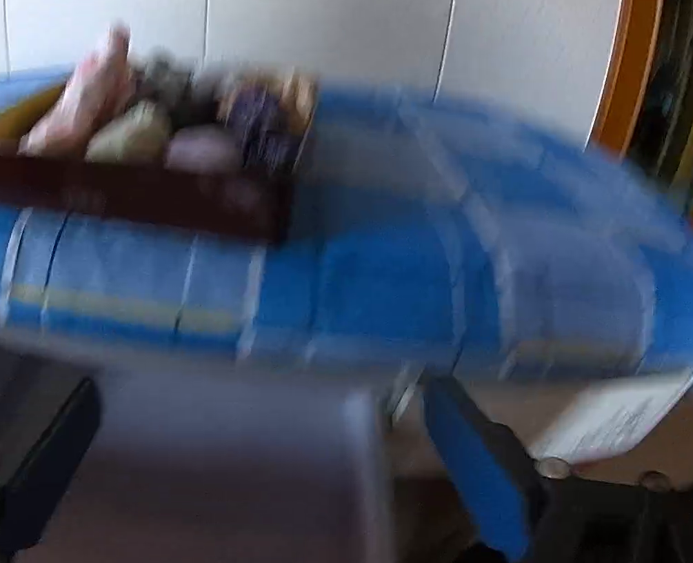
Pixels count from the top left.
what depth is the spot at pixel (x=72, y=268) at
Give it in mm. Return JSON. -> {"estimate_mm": 235}
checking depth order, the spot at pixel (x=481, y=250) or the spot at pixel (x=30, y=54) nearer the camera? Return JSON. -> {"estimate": "spot at pixel (x=481, y=250)"}
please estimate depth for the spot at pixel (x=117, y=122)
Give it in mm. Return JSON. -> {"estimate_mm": 296}
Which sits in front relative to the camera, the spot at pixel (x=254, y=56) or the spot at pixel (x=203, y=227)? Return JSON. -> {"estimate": "spot at pixel (x=203, y=227)"}
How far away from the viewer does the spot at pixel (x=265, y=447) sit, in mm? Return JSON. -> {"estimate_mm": 433}
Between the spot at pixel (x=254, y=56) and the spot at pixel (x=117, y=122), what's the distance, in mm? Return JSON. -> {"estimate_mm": 394}
